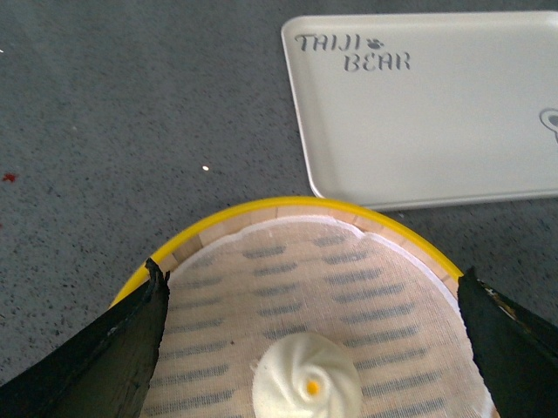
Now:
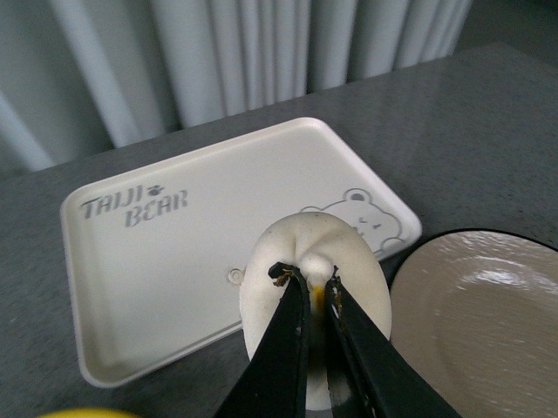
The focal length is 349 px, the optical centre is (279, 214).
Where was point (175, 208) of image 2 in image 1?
[397, 68]
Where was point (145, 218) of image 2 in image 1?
[364, 67]
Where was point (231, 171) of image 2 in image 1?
[460, 49]
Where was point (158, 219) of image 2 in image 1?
[379, 72]
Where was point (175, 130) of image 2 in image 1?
out of view
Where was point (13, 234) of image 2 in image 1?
[227, 45]
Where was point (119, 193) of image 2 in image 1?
[336, 36]
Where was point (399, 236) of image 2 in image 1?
out of view
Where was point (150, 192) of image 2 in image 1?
[369, 45]
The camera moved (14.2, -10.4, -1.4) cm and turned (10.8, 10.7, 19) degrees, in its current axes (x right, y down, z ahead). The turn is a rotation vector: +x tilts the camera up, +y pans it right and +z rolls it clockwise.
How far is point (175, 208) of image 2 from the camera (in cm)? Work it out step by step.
In image 1: (397, 68)
Lens distortion: small
Without the rotation = (397, 68) rotated by (-10.8, -10.7, -19) degrees = (286, 126)
Shift in x = 286 - 175 = 111 px
Pixels from centre = 286 - 279 = 7 px
Depth = (focal length × move right - pixels from centre × move ahead) / shift = (349 × 14.2 - 7 × (-1.4)) / 111 = (4955.8 - (-9.8)) / 111 = 4965.6 / 111 = 44.7 cm
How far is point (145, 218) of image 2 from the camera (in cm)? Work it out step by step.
In image 1: (364, 67)
Lens distortion: small
Without the rotation = (364, 67) rotated by (-10.8, -10.7, -19) degrees = (257, 133)
Shift in x = 257 - 145 = 112 px
Pixels from centre = 257 - 279 = -22 px
Depth = (focal length × move right - pixels from centre × move ahead) / shift = (349 × 14.2 - (-22) × (-1.4)) / 112 = (4955.8 - 30.8) / 112 = 4925 / 112 = 44.0 cm
